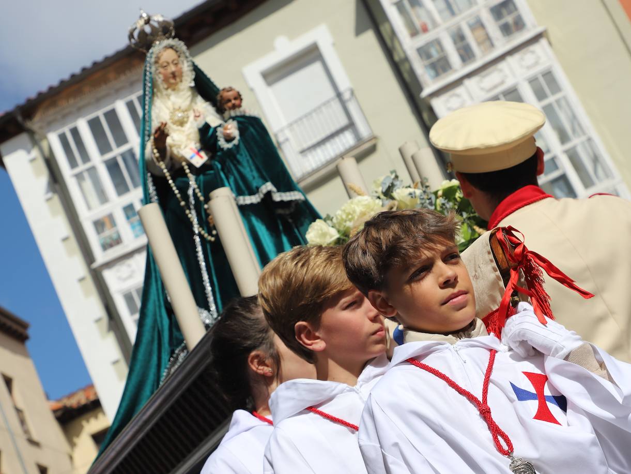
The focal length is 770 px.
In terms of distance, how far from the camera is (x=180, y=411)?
4.17 m

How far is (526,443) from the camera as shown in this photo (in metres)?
1.80

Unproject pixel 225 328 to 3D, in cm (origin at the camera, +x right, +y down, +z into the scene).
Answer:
(-36, 36, 303)

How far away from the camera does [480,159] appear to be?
8.42 feet

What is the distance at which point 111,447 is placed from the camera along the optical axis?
14.6 ft

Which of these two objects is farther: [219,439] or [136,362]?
[136,362]

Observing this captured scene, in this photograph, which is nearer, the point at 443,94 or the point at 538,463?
the point at 538,463

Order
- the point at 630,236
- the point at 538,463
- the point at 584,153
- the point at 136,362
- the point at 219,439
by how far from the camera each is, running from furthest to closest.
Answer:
the point at 584,153, the point at 136,362, the point at 219,439, the point at 630,236, the point at 538,463

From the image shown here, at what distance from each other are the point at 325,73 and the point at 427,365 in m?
13.8

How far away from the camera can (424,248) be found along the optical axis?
2.02 metres

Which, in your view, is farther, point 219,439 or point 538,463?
point 219,439

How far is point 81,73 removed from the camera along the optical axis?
1581 centimetres

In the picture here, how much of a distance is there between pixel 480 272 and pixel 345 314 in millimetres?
498

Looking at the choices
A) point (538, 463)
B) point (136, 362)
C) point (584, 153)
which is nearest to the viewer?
point (538, 463)

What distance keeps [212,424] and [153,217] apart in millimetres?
1280

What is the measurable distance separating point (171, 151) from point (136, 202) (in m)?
11.6

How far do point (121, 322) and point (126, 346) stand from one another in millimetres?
528

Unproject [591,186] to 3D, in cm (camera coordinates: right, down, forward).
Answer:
(484, -88, 1334)

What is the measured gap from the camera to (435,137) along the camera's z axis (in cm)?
271

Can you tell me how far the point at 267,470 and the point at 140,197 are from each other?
46.1 ft

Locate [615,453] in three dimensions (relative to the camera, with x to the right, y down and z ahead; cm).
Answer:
(73, 53, 185)

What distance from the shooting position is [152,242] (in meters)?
4.61

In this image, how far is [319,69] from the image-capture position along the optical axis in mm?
15259
